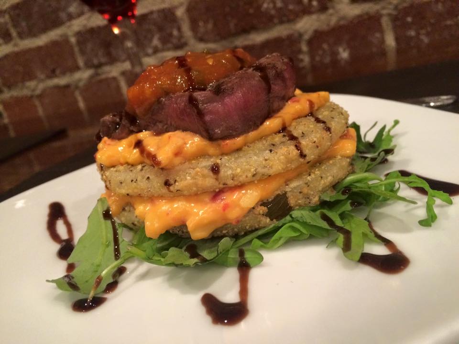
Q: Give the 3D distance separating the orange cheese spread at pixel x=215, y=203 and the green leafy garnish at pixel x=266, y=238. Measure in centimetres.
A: 2.6 centimetres
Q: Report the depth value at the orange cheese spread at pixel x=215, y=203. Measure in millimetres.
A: 235 millimetres
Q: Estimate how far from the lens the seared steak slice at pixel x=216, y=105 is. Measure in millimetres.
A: 233 millimetres
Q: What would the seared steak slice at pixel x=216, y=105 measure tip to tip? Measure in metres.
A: 0.075 metres
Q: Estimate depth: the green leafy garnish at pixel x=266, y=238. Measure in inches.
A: 9.6 inches
